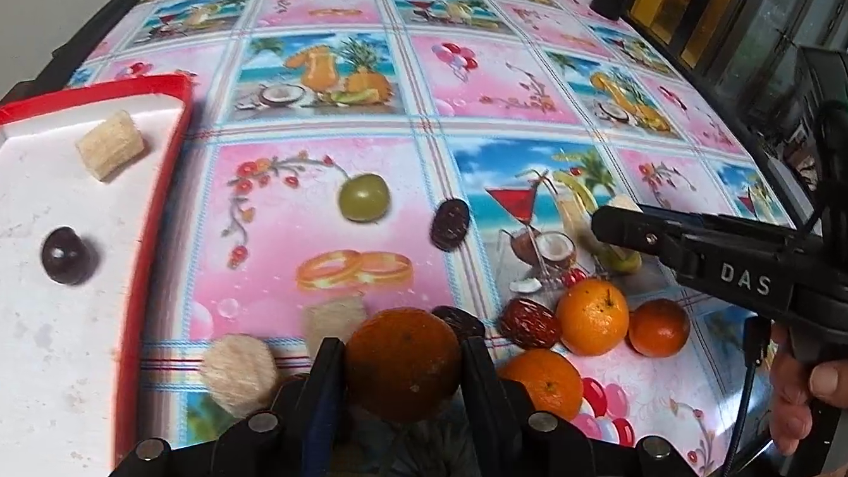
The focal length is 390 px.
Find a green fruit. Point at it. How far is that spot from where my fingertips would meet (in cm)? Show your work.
Where the fingertips would meet: pixel (400, 349), depth: about 13.1 cm
Green fruit: pixel (363, 197), depth: about 18.8 cm
Ahead = object depth - fingertip depth = 18.8 - 13.1 = 5.7 cm
Right of the fingertips: about -1.8 cm
Down from the fingertips: about -5.9 cm
Straight-line distance = sqrt(ahead^2 + right^2 + down^2) = sqrt(5.7^2 + (-1.8)^2 + (-5.9)^2) = 8.4 cm
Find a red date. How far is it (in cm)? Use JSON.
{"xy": [528, 323], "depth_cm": 16.0}
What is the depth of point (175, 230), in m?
0.181
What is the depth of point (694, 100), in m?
0.392
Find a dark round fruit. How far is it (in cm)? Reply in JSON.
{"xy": [67, 255], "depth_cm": 13.5}
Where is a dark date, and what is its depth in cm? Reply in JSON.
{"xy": [449, 225], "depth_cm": 18.7}
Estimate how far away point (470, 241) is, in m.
0.202
